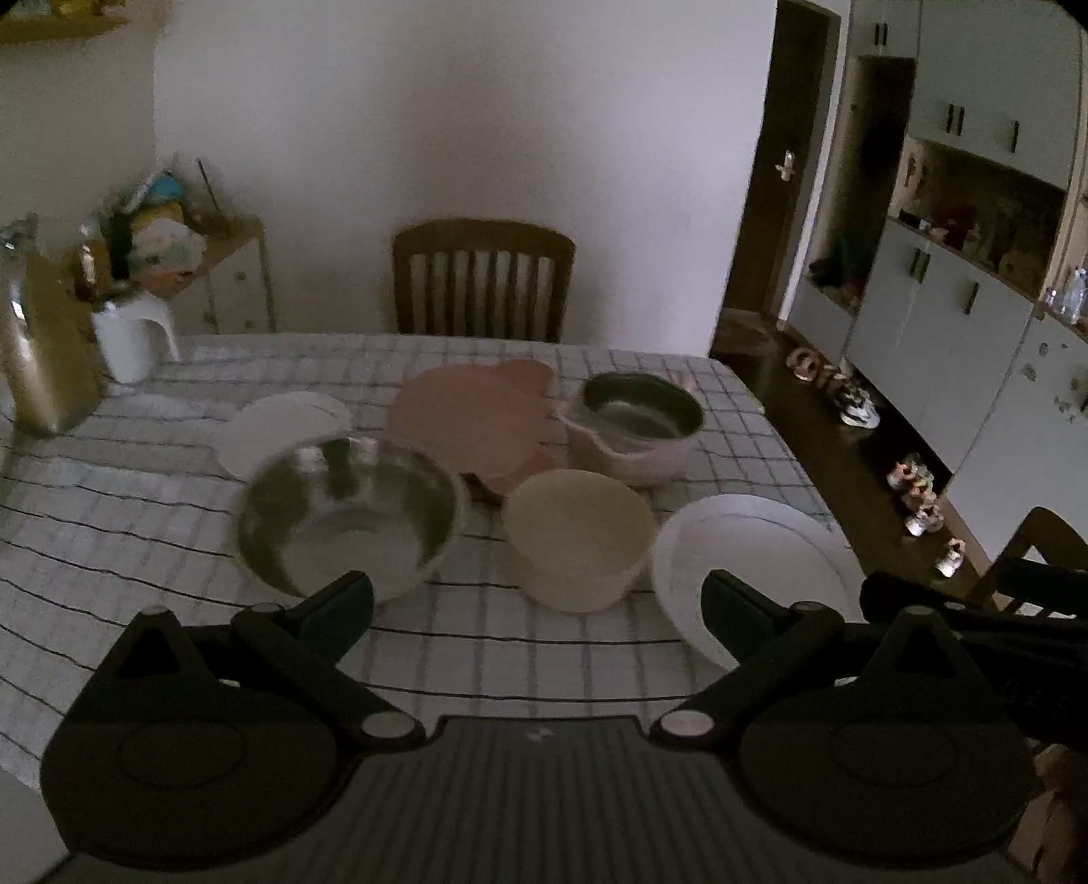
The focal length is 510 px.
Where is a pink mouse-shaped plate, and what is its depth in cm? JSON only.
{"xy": [470, 426], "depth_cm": 52.4}
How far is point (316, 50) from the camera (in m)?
0.882
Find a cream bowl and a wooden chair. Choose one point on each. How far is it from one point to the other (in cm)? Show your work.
Cream bowl: pixel (579, 538), depth ≈ 38.0 cm
Wooden chair: pixel (483, 279), depth ≈ 131.1 cm
Difference across the image ≈ 55.7 cm
Depth difference = 131.1 - 38.0 = 93.1 cm
Total distance = √(difference across the image² + depth difference²) = √(55.7² + 93.1²) = 108.5 cm
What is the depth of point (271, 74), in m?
0.899
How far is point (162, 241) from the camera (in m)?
0.803
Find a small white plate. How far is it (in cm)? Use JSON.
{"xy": [286, 429], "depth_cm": 51.8}
